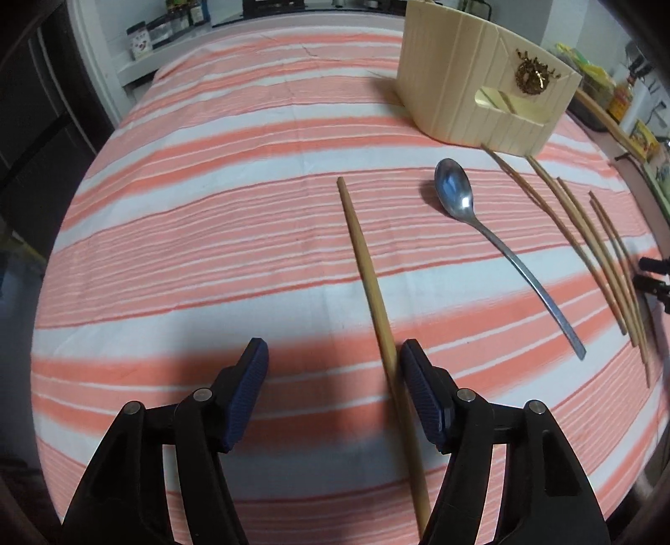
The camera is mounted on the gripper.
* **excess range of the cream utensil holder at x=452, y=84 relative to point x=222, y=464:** 48 mm
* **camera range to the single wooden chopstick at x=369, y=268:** 139 mm
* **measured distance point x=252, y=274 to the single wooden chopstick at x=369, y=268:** 63 mm
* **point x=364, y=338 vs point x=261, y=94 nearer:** point x=364, y=338
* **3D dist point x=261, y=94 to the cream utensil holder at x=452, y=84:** 198 mm
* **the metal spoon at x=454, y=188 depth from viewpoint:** 145 mm
